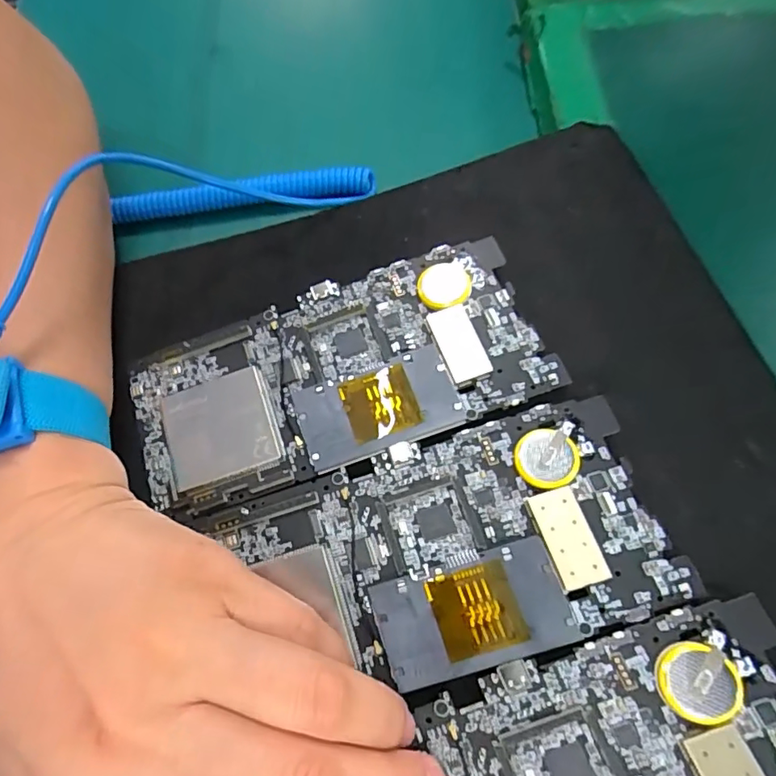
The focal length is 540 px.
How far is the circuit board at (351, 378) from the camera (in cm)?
20.5
